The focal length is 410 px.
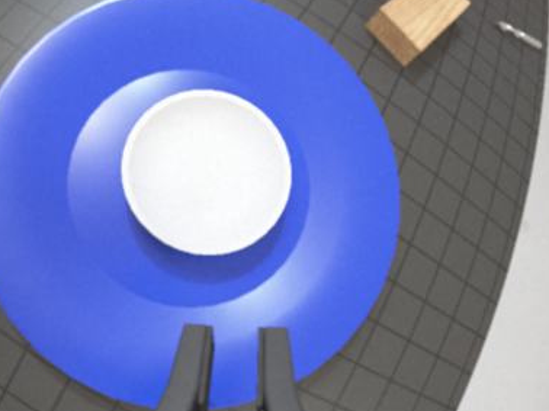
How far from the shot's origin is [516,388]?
117.1 centimetres

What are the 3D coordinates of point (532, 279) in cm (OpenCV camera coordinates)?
(93.6, 27.0, 127.4)

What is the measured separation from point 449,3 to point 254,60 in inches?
7.01

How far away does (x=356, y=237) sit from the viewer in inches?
9.05

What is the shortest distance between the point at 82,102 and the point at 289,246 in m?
0.14

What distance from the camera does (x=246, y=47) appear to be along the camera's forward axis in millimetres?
238

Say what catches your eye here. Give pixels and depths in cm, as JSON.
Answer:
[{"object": "bowl", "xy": [206, 172], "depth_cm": 21.9}, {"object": "block", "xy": [417, 16], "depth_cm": 26.9}, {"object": "plate", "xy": [89, 231], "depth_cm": 19.8}]

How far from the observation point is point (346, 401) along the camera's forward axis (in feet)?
0.73

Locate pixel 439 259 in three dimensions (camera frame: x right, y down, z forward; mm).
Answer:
(112, 36, 261)

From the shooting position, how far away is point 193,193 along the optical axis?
8.43 inches

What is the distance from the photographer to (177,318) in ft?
0.66

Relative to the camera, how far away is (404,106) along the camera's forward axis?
0.911 ft

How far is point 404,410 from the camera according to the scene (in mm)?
233

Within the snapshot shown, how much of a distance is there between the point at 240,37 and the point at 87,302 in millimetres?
175
